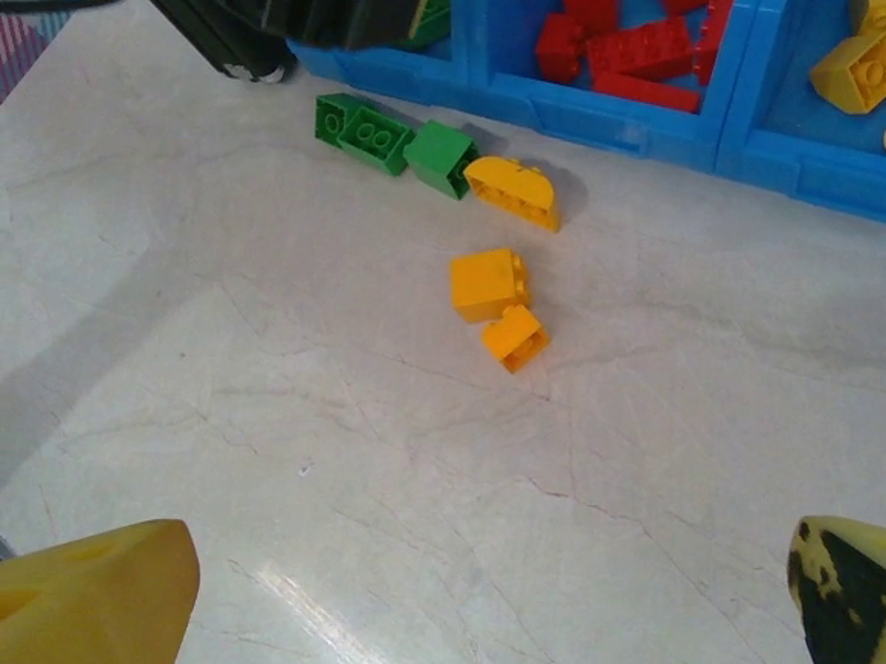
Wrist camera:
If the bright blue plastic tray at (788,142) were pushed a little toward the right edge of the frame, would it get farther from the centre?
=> yes
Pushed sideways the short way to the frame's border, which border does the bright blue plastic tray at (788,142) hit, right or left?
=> right
